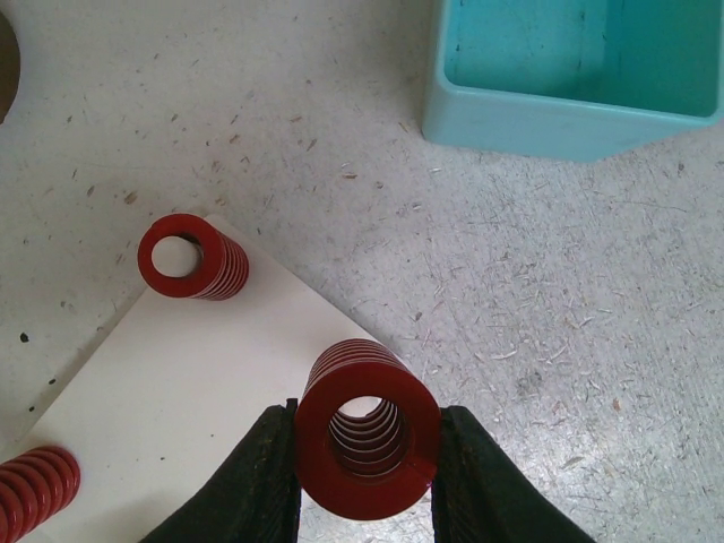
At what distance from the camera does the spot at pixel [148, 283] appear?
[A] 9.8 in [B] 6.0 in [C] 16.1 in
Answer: B
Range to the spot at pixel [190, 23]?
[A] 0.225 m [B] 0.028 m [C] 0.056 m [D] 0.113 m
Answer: A
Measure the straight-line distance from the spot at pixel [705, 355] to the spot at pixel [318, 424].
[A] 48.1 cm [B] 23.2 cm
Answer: B
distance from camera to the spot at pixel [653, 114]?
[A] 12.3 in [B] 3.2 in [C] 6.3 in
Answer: C
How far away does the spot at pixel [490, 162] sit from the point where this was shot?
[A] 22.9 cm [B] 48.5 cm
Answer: A
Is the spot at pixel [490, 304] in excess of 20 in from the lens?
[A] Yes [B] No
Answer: B
